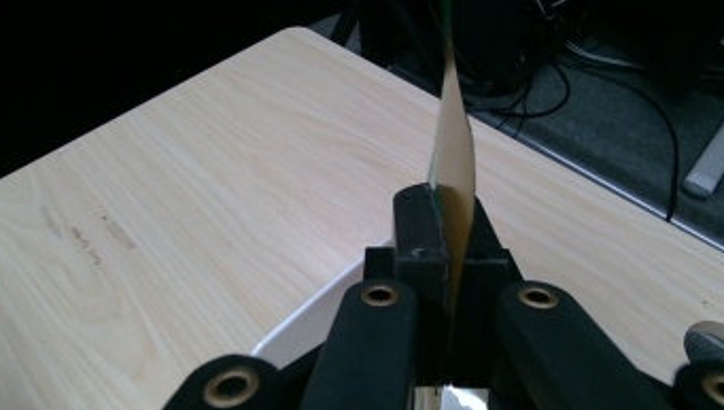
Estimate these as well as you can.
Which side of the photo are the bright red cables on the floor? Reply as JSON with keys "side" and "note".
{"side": "right", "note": "the cables on the floor are mostly black, not bright red"}
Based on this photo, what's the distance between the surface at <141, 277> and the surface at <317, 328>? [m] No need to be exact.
0.19 m
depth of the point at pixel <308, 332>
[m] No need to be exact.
0.25 m
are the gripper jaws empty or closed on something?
They're closed on a thin, flat tan item.
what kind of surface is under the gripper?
Light wood-grain tabletop
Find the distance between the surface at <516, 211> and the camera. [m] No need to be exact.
0.38 m
